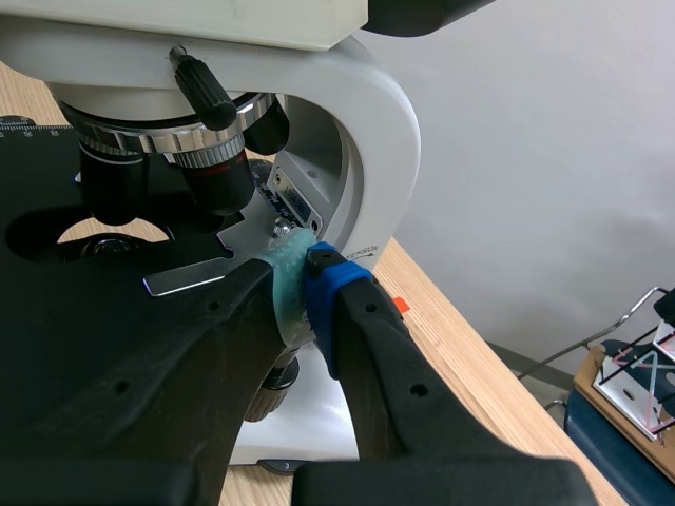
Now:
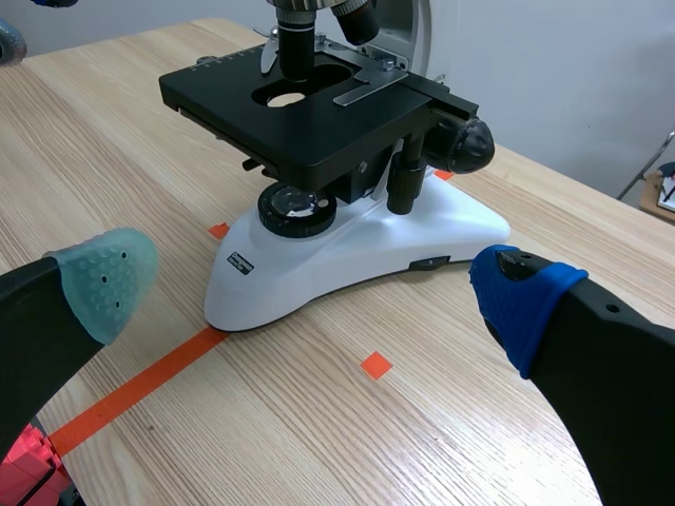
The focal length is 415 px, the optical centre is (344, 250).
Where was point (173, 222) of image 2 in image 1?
out of view
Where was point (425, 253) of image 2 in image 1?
[280, 454]
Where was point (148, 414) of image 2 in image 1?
out of view
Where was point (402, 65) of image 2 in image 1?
[314, 225]
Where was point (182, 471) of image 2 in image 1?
out of view
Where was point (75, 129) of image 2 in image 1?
out of view
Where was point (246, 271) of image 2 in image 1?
out of view
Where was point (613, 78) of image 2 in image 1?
[587, 239]
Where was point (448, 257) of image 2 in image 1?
[314, 463]
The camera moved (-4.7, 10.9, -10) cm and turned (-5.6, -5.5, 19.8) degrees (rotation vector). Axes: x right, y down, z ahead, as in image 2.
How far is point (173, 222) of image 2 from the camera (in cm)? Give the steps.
Same point in image 1: out of view, so can't triangulate
Depth by eye ≈ 43.7 cm
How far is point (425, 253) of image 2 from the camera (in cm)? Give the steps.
Same point in image 1: (280, 454)
Lens distortion: small
Corrected for the turn = (280, 454) rotated by (5.6, 5.5, -19.8) degrees = (384, 408)
Shift in y = 408 - 253 = 155 px
Pixels from centre = 408 - 250 = 158 px
Depth = (focal length × move down - pixels from centre × move ahead) / shift = (415 × 10.9 - 158 × (-10)) / 155 = (4523.5 - (-1580)) / 155 = 6103.5 / 155 = 39.4 cm
